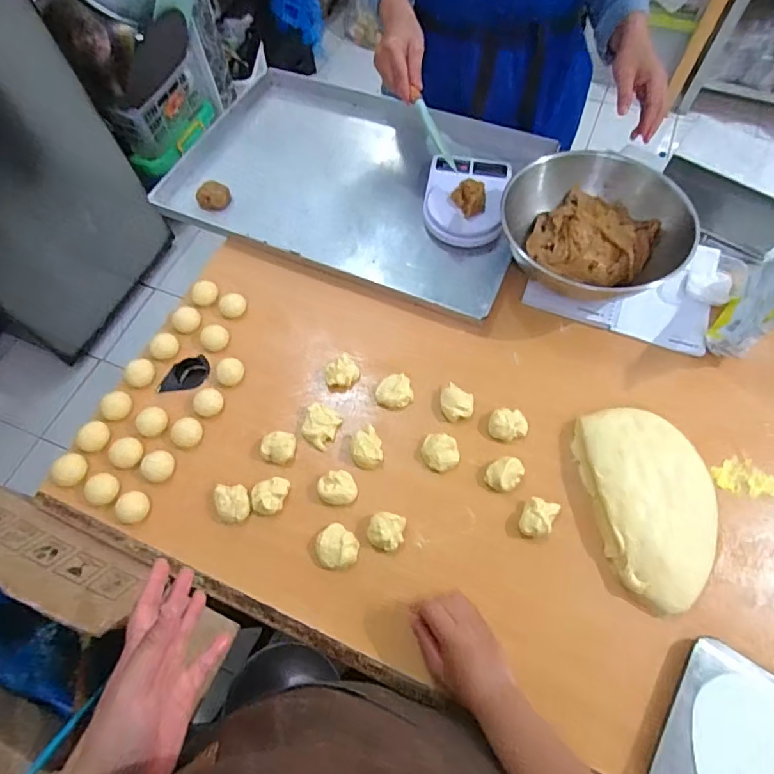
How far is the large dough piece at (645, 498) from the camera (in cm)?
59.7
